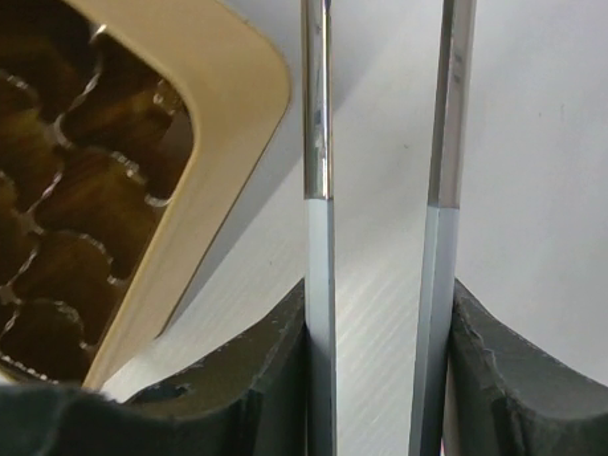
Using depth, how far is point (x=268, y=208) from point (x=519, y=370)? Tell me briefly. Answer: Straight-line distance, point (x=268, y=208) to point (x=519, y=370): 230 millimeters.
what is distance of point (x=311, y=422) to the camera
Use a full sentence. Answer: Looking through the camera, point (x=311, y=422) is about 113 millimeters away.
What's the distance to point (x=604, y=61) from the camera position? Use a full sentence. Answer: Point (x=604, y=61) sits 267 millimeters from the camera.
